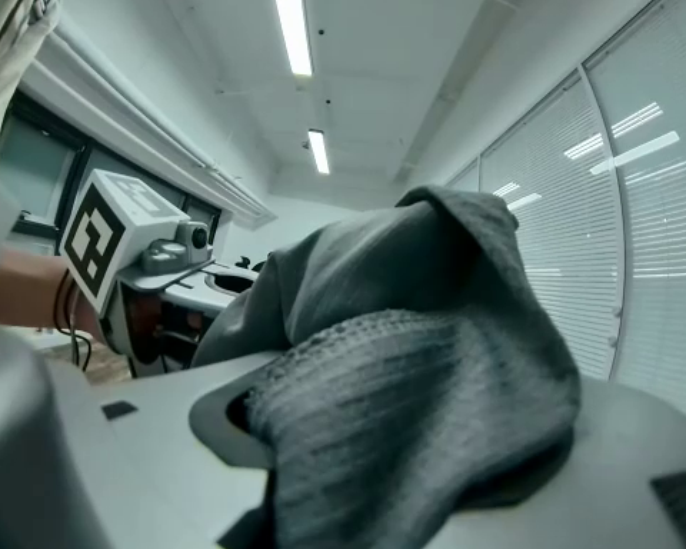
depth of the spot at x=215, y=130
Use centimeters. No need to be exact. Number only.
242

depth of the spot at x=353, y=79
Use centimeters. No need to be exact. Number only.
196

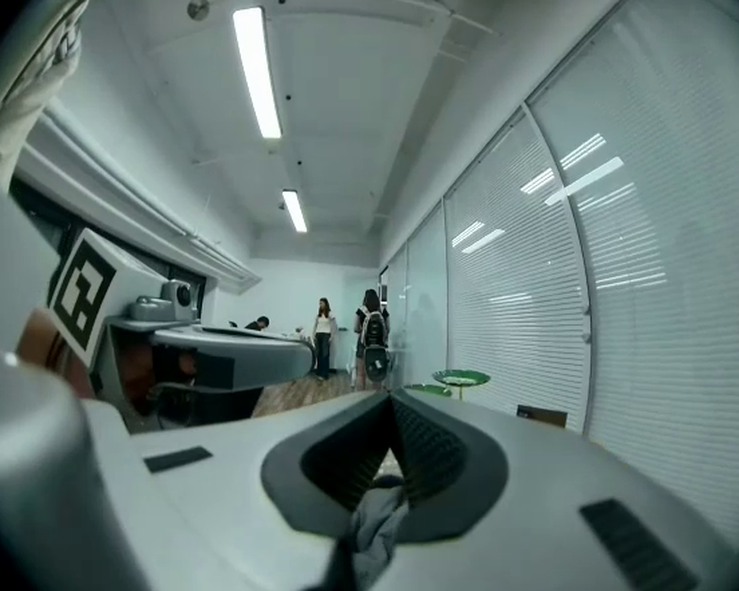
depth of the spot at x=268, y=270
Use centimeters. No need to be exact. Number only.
439

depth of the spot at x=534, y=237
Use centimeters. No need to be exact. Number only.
78

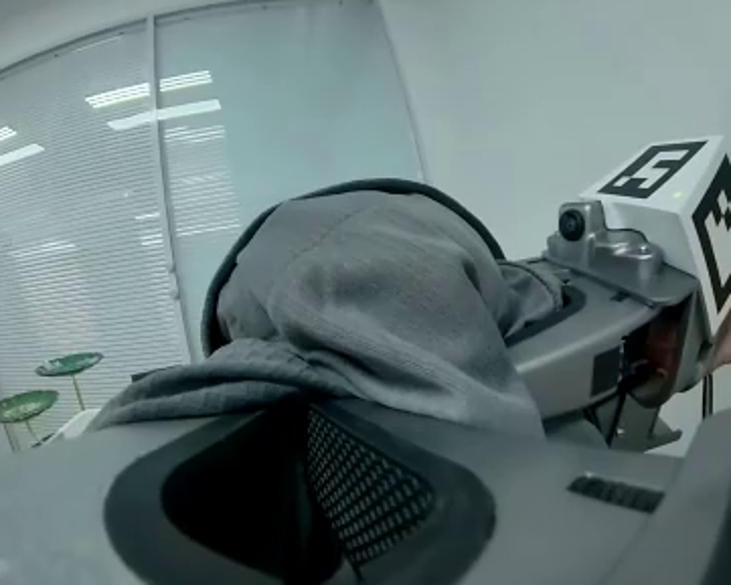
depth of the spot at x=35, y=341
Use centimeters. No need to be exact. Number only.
85

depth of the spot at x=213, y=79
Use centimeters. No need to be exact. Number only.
96

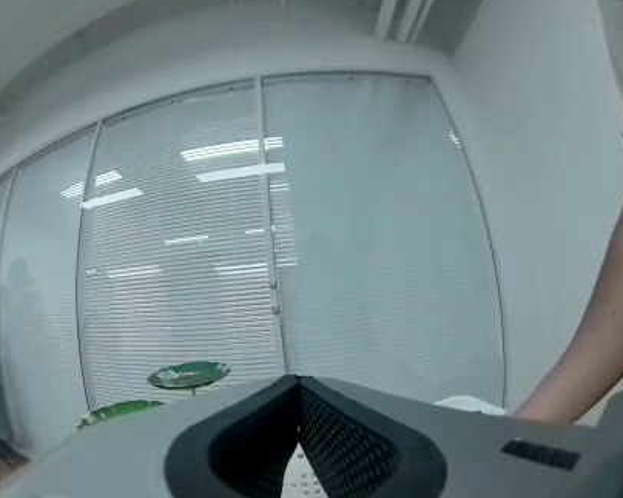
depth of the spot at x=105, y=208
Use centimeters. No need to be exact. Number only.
100

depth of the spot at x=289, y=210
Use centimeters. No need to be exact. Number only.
103

